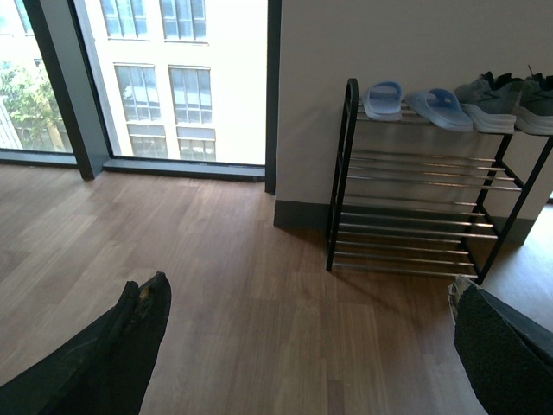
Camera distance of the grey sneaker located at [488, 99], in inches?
It's roughly 29.9 in from the lens.
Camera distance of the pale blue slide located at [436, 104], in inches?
It's roughly 32.1 in from the lens.
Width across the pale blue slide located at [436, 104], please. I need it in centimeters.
roughly 8.2 cm
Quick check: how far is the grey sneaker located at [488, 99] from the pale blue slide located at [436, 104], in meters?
Around 0.106 m, point to point.
